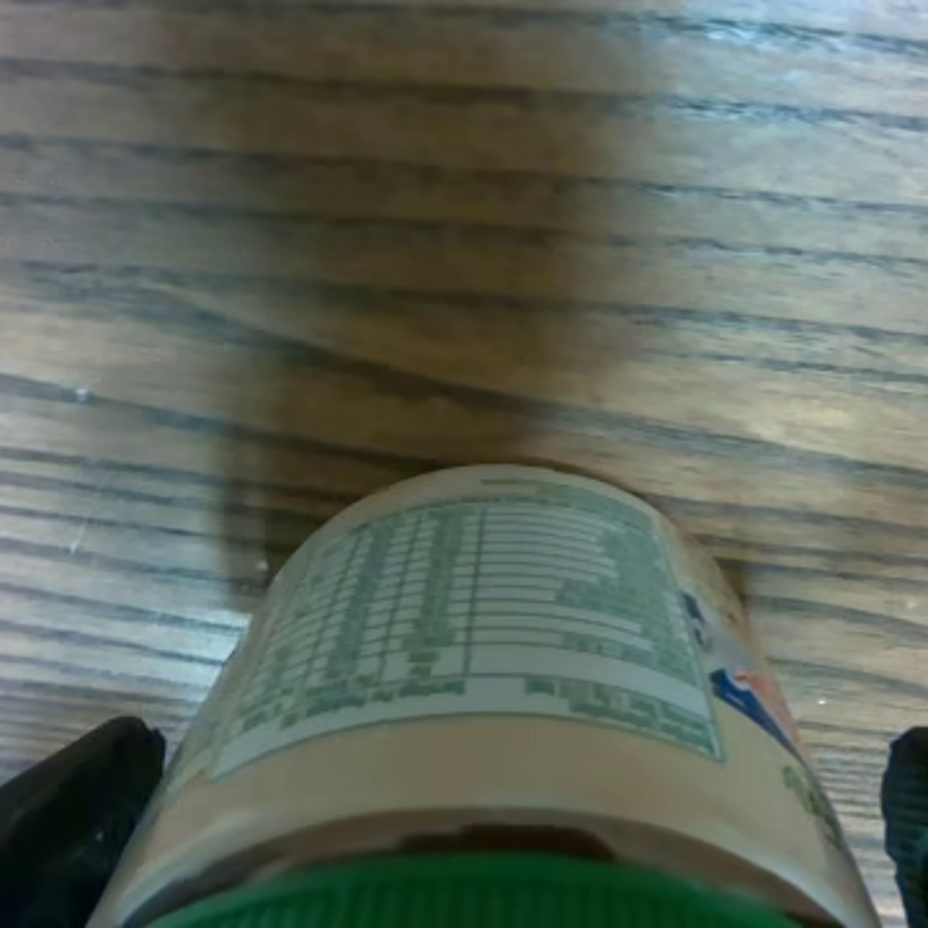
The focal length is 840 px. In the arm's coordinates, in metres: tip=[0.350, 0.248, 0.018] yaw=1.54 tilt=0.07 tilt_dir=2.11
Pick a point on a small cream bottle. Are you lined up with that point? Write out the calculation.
Small cream bottle: pixel (478, 619)
Spot straight below the gripper: (536, 646)
Offset right in the picture ≈ -0.007 m
Offset up in the picture ≈ 0.028 m
Picture right, in the arm's axes = (cos(yaw), sin(yaw)) = (cos(1.54), sin(1.54)) = (0.031, 1.000)
Picture up, in the arm's axes = (-sin(yaw), cos(yaw)) = (-1.000, 0.031)
Move = offset right · picture right + offset up · picture up = -0.007 · (0.031, 1.000) + 0.028 · (-1.000, 0.031) = (-0.028, -0.006) m
New position = tip + move = (0.350, 0.248) + (-0.028, -0.006) = (0.322, 0.242) m
Distance to move = √((-0.028)² + (-0.006)²) = 0.029 m
Lined up (within 0.02 m)? 0.029 ≥ 0.02, so no
